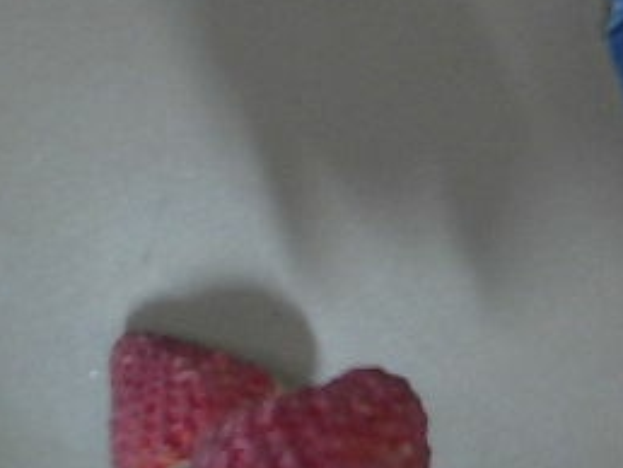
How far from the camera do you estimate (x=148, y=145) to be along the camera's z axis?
19.2 centimetres

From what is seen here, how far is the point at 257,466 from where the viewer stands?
130 mm

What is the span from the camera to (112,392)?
0.20 metres

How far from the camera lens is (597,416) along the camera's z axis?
0.20 m

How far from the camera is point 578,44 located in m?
0.18

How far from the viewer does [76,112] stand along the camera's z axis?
0.19 meters

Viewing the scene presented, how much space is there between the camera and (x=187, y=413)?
7.12 inches

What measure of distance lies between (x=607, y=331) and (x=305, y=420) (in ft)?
0.27

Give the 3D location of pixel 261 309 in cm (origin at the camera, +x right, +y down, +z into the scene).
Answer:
(-0.9, 1.3, 20.1)

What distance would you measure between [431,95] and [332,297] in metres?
0.04

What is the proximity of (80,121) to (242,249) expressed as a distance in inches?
1.42

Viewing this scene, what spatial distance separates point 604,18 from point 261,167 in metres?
0.06

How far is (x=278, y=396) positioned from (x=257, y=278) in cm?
6.2

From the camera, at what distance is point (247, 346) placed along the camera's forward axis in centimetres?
20.3

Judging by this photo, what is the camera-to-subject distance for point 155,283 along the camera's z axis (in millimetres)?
201

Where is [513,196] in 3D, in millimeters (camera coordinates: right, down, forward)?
(33, -6, 191)

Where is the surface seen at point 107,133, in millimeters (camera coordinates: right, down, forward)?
(-35, -17, 192)

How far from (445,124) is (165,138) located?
0.05m
